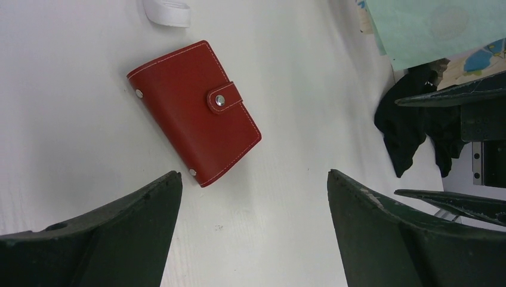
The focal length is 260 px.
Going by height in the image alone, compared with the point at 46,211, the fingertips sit higher.
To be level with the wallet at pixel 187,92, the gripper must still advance 8.3 cm.
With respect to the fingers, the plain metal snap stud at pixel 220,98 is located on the left.
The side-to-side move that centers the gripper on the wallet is 5.4 cm left.
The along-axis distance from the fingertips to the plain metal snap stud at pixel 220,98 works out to 9.1 cm.
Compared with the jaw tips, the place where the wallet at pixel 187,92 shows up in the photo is higher.
